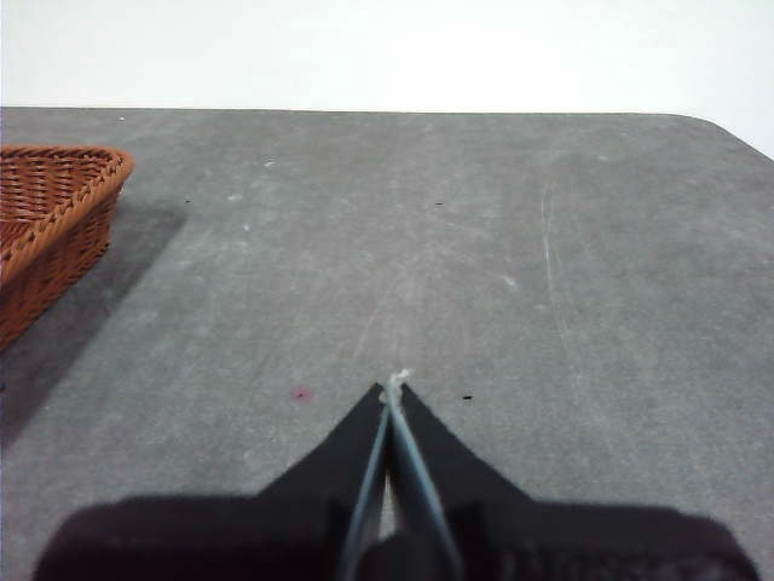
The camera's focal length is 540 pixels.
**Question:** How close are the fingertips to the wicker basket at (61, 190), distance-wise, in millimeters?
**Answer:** 390

